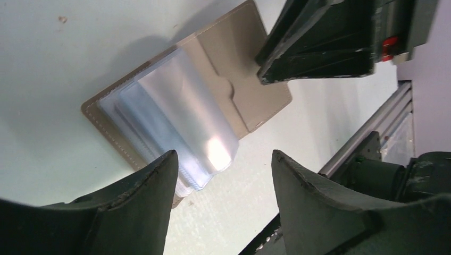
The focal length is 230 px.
Prompt: Relative to my fingertips, how far to the side is the holder at 234,59?
Response: The side offset from the fingertips to the holder at 234,59 works out to 8 mm right.

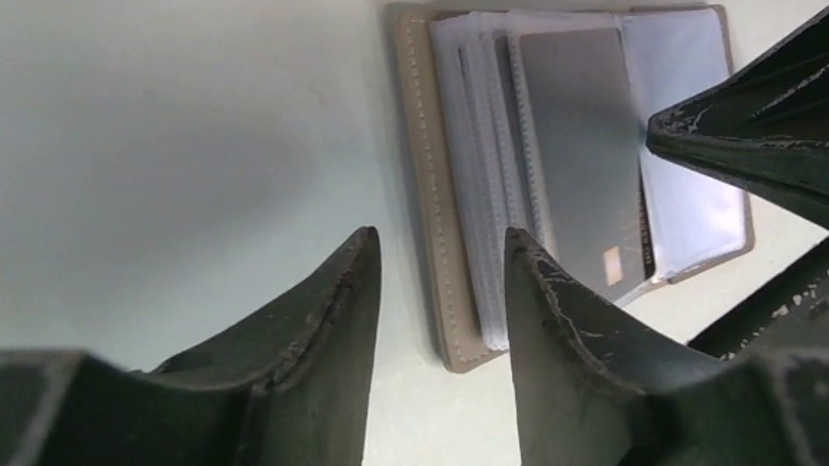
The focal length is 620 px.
Prompt: Relative to my fingertips, how far to the side is the holder at 426,180?
Response: The side offset from the fingertips to the holder at 426,180 works out to 4 mm left.

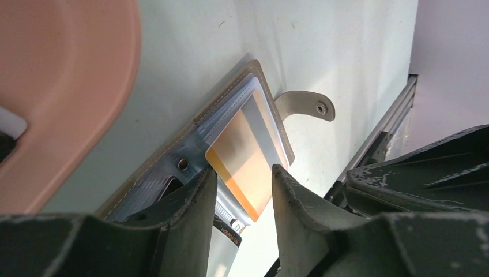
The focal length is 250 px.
Prompt: Relative to my fingertips, how far to the side is the peach-orange oval tray at 68,86?
Response: The side offset from the fingertips to the peach-orange oval tray at 68,86 works out to 60 mm left.

